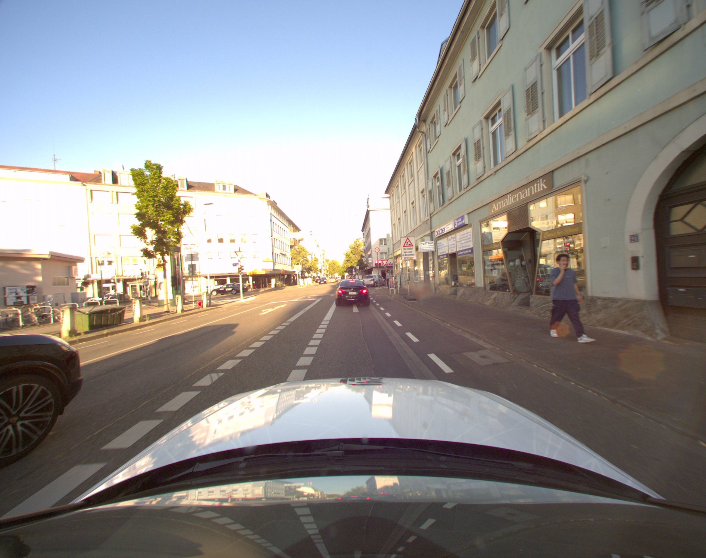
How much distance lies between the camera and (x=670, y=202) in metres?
4.59

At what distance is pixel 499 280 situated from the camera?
35.1ft

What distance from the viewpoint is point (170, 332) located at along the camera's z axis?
8764 millimetres

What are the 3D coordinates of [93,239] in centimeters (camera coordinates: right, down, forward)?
(-3740, -530, 3730)

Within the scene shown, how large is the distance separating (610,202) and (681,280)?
1.81m

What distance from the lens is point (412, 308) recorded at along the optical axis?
11.6 meters

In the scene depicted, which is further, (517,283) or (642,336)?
(517,283)

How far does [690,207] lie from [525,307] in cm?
407

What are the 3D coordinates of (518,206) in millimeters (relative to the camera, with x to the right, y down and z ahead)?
(5008, -2165, 8236)

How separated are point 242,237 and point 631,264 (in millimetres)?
51957

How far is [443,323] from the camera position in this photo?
7774mm

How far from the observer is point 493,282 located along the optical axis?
35.2 feet

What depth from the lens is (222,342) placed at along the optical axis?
6.54 metres

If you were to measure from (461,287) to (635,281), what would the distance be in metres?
7.69

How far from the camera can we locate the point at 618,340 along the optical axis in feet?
15.8

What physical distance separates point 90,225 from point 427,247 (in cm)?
4728

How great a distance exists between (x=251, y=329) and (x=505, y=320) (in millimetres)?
7458

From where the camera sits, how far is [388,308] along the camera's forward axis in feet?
40.5

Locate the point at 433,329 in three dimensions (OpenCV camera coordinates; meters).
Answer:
(2.04, 1.40, 7.14)

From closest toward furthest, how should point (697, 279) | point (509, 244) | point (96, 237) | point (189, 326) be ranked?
point (697, 279) < point (509, 244) < point (189, 326) < point (96, 237)

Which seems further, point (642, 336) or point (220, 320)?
point (220, 320)

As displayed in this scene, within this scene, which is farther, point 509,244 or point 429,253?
point 429,253

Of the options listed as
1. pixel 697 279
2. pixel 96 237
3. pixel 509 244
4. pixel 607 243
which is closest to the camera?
pixel 697 279
